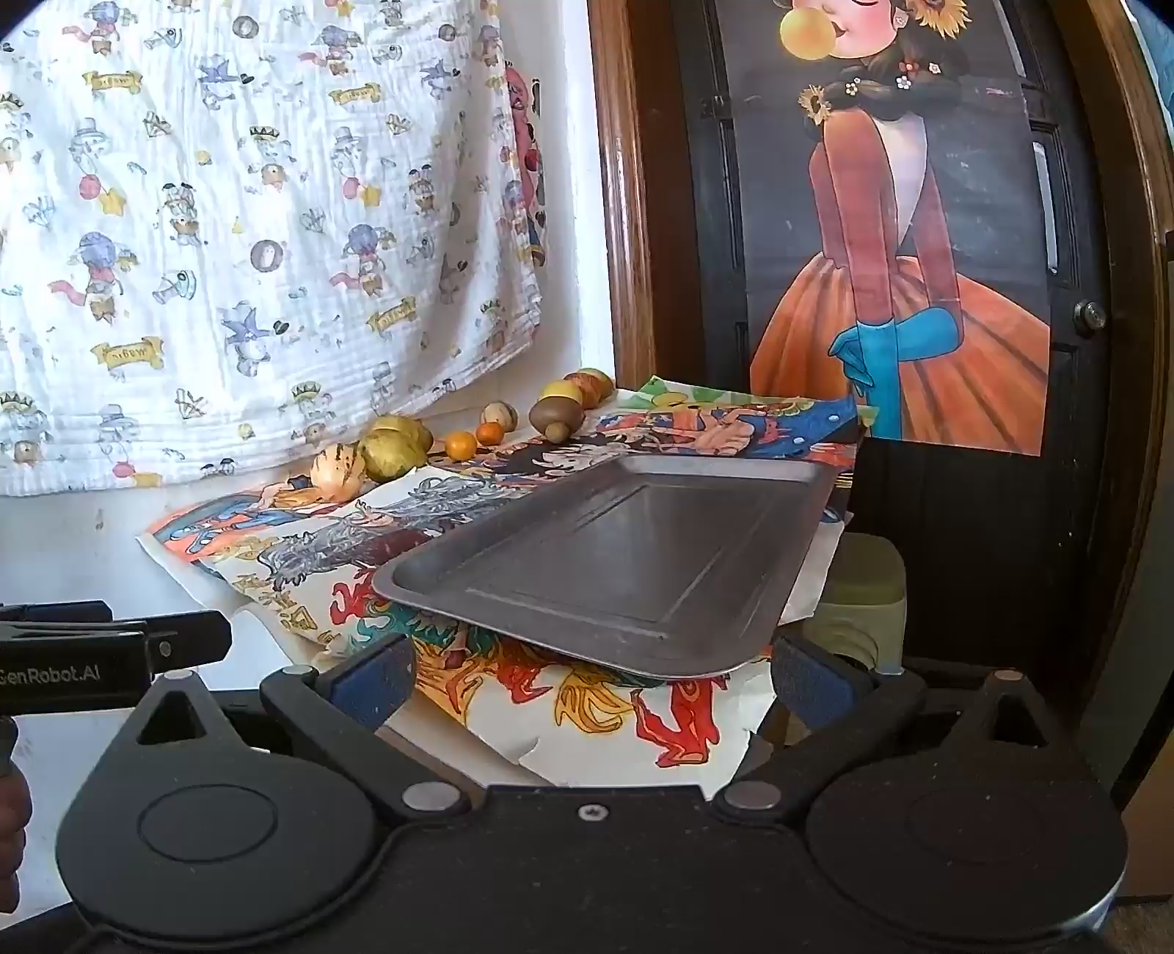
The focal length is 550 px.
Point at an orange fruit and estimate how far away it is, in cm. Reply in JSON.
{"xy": [458, 445], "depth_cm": 55.5}
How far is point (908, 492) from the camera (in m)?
0.919
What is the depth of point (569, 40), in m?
0.736
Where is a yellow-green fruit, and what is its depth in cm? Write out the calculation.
Location: (389, 452)
Opposite edges: (379, 429), (402, 476)
Size in pixels = sqrt((402 - 379)^2 + (476 - 429)^2) = 52 px
Physical size ≈ 4.8 cm
Depth = focal length * physical size / size in pixels = 550 * 4.8 / 52 = 50.8 cm
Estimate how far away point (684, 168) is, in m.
0.911
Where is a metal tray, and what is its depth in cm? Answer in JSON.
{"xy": [646, 564], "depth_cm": 29.8}
